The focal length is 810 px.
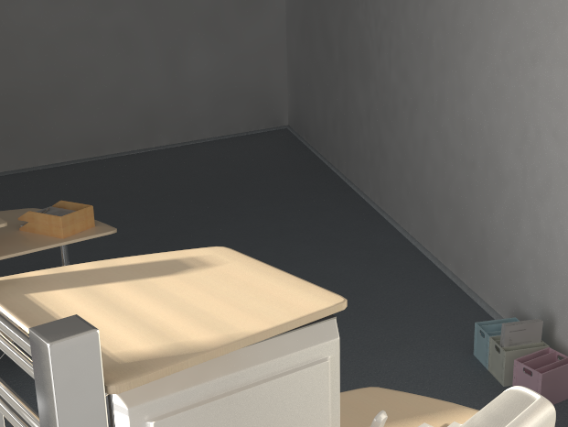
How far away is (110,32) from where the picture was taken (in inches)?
353

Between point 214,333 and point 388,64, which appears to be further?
point 388,64

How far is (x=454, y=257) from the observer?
5464 millimetres

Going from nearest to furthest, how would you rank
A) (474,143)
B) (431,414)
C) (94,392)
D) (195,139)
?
(94,392)
(431,414)
(474,143)
(195,139)

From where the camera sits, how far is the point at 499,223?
4717mm

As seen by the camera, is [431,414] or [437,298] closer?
[431,414]

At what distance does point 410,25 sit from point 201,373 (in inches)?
188

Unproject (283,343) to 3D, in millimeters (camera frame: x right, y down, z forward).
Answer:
(-1, 272, 1716)

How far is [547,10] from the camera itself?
157 inches

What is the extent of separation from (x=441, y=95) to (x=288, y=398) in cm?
406

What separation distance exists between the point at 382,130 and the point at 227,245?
1.65 metres

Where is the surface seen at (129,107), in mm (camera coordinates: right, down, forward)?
(-1736, -1194, 9312)

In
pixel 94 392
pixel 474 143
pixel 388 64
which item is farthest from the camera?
pixel 388 64

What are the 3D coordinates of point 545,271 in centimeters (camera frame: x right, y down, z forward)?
(139, 31, 422)

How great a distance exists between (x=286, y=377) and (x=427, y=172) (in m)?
4.31

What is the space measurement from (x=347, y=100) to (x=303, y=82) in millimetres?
1961

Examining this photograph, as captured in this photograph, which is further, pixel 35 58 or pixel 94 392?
pixel 35 58

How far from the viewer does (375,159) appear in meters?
7.06

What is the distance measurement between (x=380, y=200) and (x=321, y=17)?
253cm

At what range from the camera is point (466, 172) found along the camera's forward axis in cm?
515

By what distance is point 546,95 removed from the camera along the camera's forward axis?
406 centimetres

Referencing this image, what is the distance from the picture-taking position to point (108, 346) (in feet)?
4.32

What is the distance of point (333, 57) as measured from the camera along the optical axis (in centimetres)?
820
